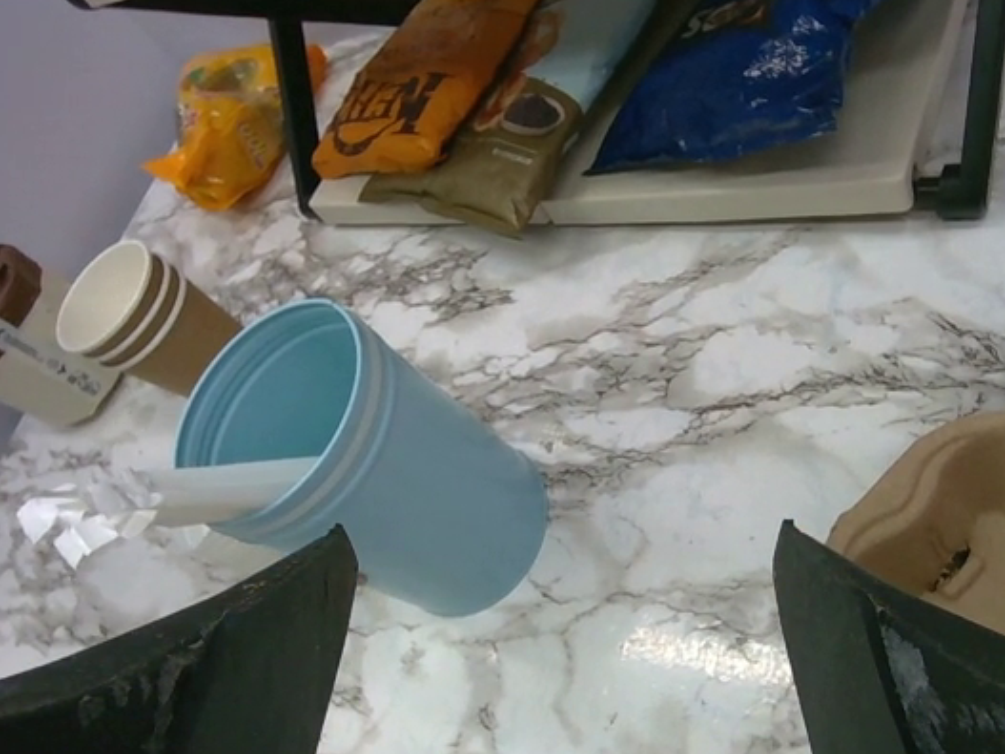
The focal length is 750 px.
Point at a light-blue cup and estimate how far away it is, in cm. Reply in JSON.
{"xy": [441, 506], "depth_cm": 34.5}
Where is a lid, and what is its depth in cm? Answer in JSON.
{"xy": [8, 273], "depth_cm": 60.0}
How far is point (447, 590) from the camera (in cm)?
38.3
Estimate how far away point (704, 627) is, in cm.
35.5
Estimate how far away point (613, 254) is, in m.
0.479
